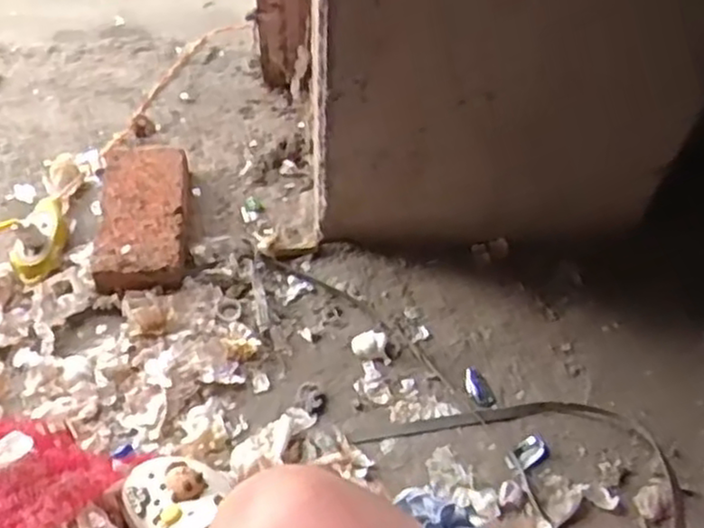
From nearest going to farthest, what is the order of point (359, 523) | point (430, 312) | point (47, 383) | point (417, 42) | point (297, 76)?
point (359, 523) → point (417, 42) → point (47, 383) → point (430, 312) → point (297, 76)

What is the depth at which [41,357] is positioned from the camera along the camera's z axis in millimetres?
860

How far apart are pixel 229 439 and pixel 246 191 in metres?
0.39

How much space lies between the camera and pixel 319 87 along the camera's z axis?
2.758ft

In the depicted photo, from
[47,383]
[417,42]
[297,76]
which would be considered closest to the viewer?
[417,42]

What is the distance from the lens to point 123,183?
1.01 meters

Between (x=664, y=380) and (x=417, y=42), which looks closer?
(x=417, y=42)

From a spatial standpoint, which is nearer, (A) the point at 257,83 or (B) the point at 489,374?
(B) the point at 489,374

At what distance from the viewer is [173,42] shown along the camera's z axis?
4.121ft

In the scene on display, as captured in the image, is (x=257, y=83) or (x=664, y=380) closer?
(x=664, y=380)

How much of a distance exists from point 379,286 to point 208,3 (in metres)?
0.77

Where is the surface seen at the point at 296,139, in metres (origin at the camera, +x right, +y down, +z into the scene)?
(-0.084, -0.189, 1.105)

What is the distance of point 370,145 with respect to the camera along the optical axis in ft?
2.87

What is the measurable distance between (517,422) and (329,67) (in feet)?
1.55

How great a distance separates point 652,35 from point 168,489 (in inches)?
29.52

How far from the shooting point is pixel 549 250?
1.03 meters

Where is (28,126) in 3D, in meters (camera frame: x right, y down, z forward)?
(-0.507, -0.216, 1.137)

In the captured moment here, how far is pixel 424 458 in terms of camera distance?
2.826ft

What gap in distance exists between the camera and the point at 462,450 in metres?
0.86

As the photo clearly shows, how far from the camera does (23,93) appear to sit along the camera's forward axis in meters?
1.18

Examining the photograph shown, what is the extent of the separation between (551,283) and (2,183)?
0.81 meters

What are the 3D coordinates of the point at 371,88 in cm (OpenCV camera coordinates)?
(2.2, -19.7, 81.5)

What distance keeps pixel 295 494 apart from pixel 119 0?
4.425 ft
